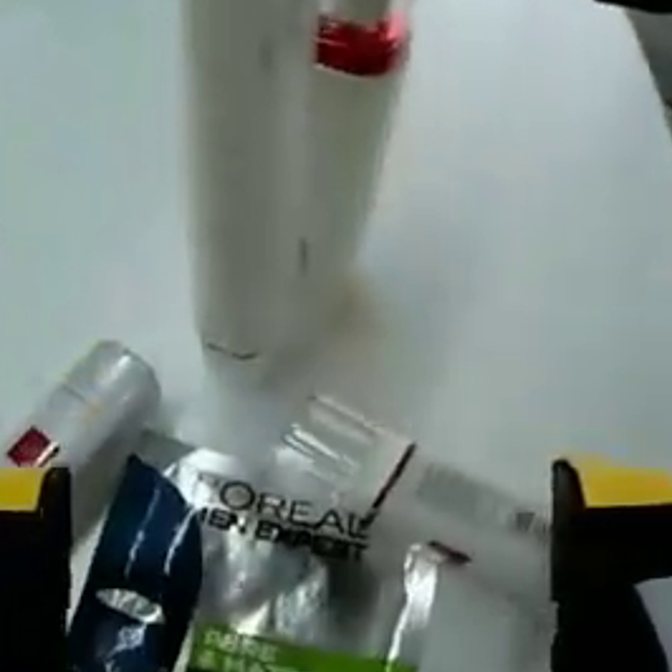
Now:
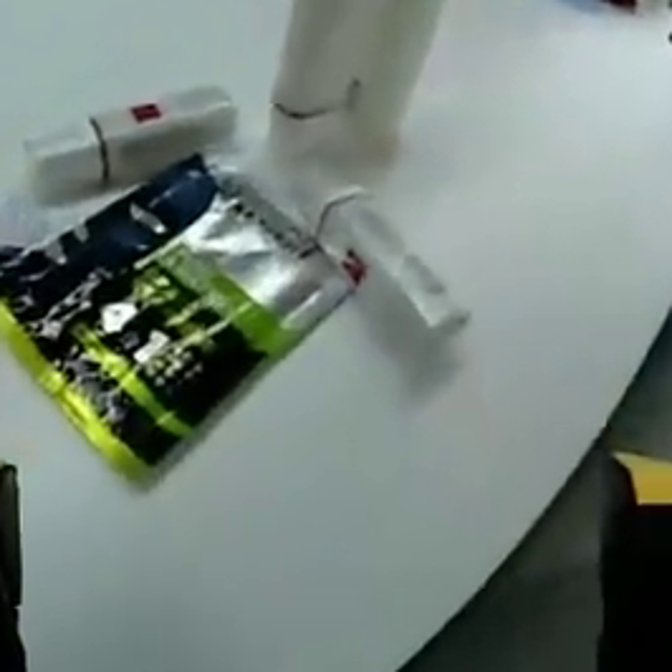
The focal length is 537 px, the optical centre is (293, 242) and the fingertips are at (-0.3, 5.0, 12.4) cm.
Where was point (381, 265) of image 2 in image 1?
[485, 547]
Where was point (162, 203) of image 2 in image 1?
[137, 568]
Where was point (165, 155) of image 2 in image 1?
[101, 480]
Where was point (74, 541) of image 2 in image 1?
out of view
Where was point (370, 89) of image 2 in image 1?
[321, 245]
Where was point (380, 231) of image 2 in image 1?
[455, 499]
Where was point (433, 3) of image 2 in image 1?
[387, 95]
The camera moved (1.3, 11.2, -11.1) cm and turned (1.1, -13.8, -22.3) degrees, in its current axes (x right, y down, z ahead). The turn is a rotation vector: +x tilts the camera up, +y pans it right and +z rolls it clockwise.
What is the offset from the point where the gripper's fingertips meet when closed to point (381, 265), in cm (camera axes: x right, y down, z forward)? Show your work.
Match in image 1: (485, 547)
Lens distortion: too large to triangulate
Estimated depth ≈ 23.4 cm
Right of the camera = (x − centre x) × depth / focal length = (381 − 293) × 23.4 / 537 = 3.8 cm
Down from the camera = (y − centre y) × depth / focal length = (265 − 242) × 23.4 / 537 = 1.0 cm
Offset = (right, down, depth) − fingertips = (3.8, 1.0, 23.4) − (-0.3, 5.0, 12.4) = (4.1, -4.0, 11.0) cm
Between the fingers? no
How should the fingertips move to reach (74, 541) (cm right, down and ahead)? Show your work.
Match in image 1: out of view, so can't triangulate
Estimated depth ≈ 16.1 cm
Right of the camera ≈ -8.0 cm
Down from the camera ≈ 10.9 cm
Offset = (right, down, depth) − fingertips = (-8.0, 10.9, 16.1) − (-0.3, 5.0, 12.4) = (-7.7, 5.9, 3.7) cm
Between the fingers? no
